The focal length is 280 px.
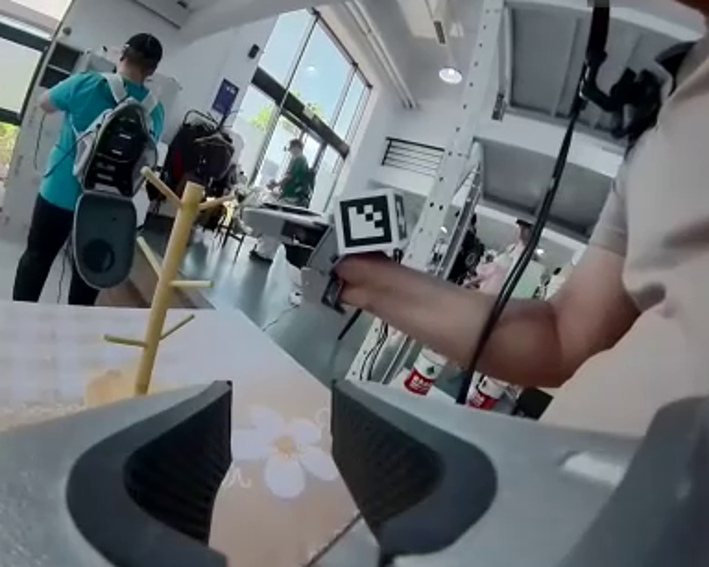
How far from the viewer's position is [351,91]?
5.311 meters

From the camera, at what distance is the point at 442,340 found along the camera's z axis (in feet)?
1.056

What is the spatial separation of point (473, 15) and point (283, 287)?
4833 millimetres

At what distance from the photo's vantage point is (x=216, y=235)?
3.577 meters

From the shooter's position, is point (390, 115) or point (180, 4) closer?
point (180, 4)

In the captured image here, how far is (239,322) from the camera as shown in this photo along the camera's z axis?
29.03 inches

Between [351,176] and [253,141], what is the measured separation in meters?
2.579

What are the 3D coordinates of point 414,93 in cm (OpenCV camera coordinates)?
(160.9, -439.5, 580.5)

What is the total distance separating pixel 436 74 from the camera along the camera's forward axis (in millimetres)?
5156

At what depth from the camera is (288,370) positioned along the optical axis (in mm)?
633

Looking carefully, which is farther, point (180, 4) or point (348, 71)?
point (348, 71)

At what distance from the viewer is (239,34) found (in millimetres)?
2561

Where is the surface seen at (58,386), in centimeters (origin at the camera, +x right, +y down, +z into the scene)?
(-40.7, 16.9, 25.3)

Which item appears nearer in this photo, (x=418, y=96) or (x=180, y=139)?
(x=180, y=139)

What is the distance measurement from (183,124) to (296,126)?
96.76 inches

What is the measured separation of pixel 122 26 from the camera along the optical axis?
4.794 ft

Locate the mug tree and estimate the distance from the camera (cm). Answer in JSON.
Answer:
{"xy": [163, 289], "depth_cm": 28.0}

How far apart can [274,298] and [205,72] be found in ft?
9.475
